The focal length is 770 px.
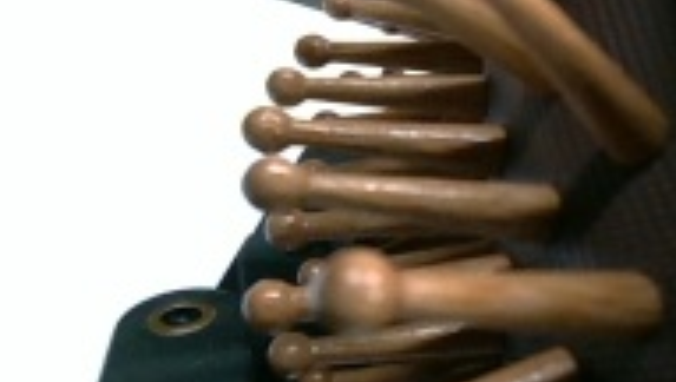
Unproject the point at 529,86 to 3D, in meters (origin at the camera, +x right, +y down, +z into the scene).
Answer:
(0.020, -0.011, 0.078)

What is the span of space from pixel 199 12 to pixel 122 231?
0.12m

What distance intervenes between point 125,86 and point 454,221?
234 mm

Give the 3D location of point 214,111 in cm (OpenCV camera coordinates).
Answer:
(-4.4, -3.0, 30.0)

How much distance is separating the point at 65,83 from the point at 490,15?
0.768 ft

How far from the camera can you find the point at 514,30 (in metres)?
0.07

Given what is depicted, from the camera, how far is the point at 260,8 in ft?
1.16

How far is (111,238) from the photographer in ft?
0.81

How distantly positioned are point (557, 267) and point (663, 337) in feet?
0.05

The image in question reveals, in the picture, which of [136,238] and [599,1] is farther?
[136,238]

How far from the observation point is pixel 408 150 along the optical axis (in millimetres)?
86

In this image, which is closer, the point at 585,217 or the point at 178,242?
the point at 585,217

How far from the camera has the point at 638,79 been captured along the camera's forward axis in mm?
64

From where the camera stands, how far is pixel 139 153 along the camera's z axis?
0.880 feet

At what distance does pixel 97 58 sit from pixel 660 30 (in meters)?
0.26

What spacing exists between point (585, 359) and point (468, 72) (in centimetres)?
4.1

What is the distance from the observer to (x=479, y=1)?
0.230 feet

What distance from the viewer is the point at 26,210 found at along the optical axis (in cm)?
24.3

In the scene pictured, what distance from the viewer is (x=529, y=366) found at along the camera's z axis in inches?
2.77

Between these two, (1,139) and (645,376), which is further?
(1,139)

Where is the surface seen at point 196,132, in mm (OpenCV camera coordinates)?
(-47, -20, 283)
